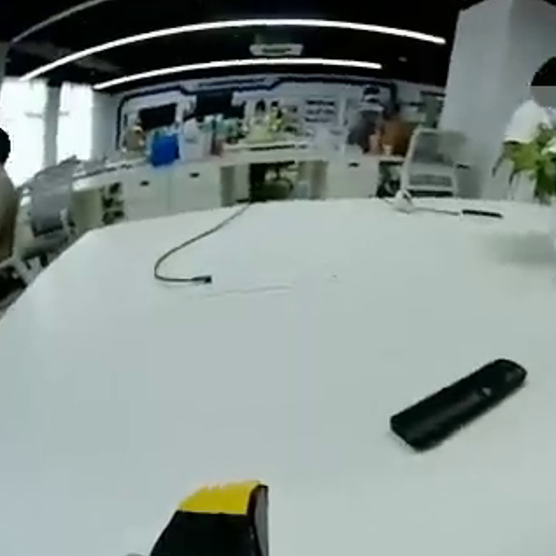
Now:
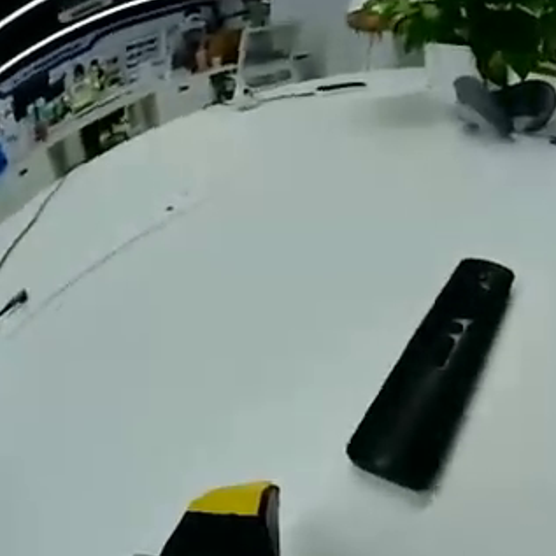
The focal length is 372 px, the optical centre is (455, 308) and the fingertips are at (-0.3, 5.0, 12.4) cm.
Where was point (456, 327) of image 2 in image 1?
[481, 392]
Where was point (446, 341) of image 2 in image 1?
[467, 395]
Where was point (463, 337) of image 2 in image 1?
[481, 399]
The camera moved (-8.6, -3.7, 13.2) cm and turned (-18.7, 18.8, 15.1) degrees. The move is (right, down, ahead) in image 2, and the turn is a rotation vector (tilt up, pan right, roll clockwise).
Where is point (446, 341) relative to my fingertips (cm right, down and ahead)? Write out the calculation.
Same point in image 1: (467, 395)
Lens distortion: small
Without the rotation = (467, 395) rotated by (18.7, -18.8, -15.1) degrees = (350, 284)
Shift in x = 350 - 446 = -96 px
Pixels from centre = 350 - 455 = -105 px
Depth = (focal length * move right - pixels from centre * move ahead) / shift = (372 * (-8.6) - (-105) * 13.2) / (-96) = (-3199.2 - (-1386)) / (-96) = -1813.2 / (-96) = 18.9 cm
Right of the camera = (x - centre x) * depth / focal length = (446 - 455) * 18.9 / 372 = -0.5 cm
Down from the camera = (y - centre y) * depth / focal length = (341 - 308) * 18.9 / 372 = 1.7 cm
From the fingertips = (right, down, depth) - fingertips = (-0.5, 1.7, 18.9) - (-0.3, 5.0, 12.4) = (-0.2, -3.3, 6.5) cm
Between the fingers? no
